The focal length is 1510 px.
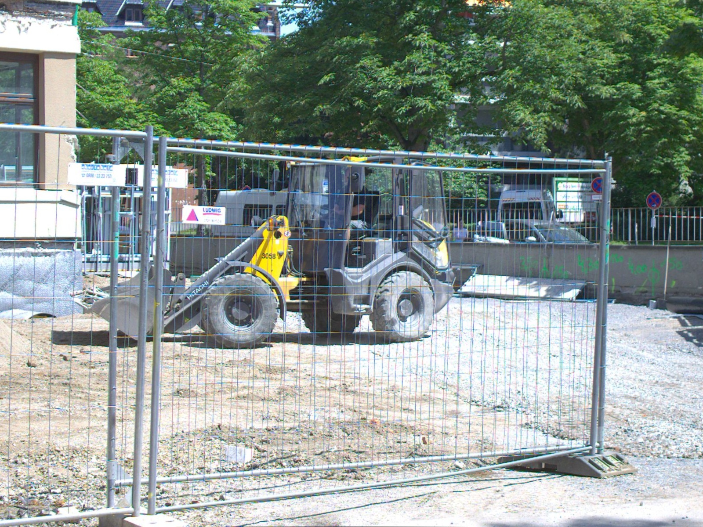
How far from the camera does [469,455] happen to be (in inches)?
407

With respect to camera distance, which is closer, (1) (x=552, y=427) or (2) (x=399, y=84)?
(1) (x=552, y=427)

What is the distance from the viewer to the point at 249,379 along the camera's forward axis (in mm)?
15461

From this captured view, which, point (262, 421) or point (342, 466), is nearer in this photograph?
point (342, 466)

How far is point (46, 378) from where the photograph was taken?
1469cm

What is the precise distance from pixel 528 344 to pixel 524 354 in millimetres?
1137

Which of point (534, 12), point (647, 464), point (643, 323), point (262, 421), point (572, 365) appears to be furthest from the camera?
point (534, 12)

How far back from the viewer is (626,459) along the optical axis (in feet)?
35.2

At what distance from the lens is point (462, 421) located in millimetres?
12819

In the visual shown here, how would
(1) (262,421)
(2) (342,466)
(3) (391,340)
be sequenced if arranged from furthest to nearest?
1. (3) (391,340)
2. (1) (262,421)
3. (2) (342,466)

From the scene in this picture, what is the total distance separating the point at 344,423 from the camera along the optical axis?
38.2ft

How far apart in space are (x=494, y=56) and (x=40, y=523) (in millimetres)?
31597

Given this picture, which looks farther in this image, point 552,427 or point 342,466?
point 552,427

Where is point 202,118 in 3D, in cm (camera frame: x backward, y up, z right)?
(-4675, 448, -463)

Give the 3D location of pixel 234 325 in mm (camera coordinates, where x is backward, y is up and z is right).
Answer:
(-18769, -770, -1461)

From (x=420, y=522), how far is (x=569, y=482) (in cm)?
184

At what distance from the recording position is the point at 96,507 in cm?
838

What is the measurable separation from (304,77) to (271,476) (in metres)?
30.3

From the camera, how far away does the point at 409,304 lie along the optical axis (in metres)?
19.9

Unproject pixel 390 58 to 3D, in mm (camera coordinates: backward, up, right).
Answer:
(-38215, 5168, 985)

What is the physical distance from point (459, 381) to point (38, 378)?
428 cm

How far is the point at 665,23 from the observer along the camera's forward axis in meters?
54.1

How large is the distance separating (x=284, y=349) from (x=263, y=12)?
98.1ft
